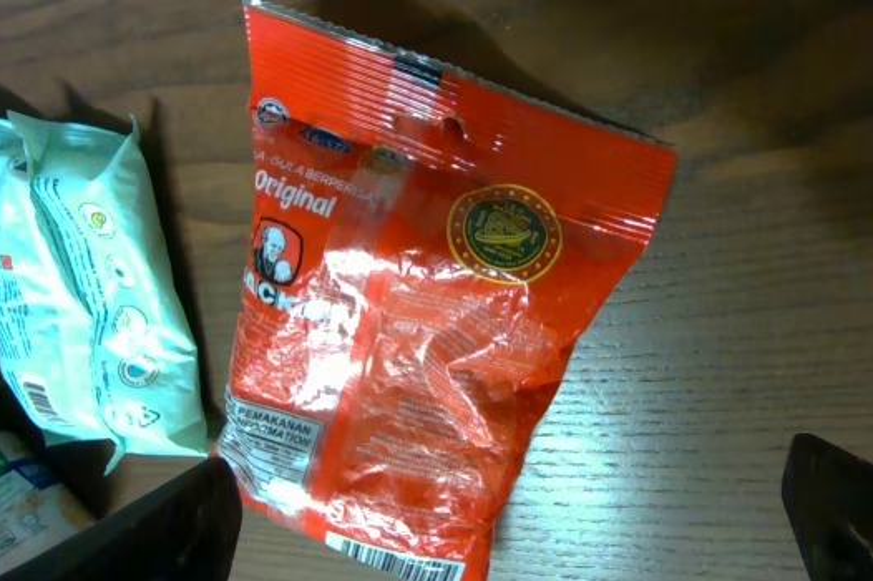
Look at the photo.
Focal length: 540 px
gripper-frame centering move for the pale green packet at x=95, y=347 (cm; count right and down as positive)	[-14.4, 2.5]
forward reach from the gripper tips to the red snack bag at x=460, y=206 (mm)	61
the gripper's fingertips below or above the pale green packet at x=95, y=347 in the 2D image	below
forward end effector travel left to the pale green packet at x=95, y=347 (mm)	93
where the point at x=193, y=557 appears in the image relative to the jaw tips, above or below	below
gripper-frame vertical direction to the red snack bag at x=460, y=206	up
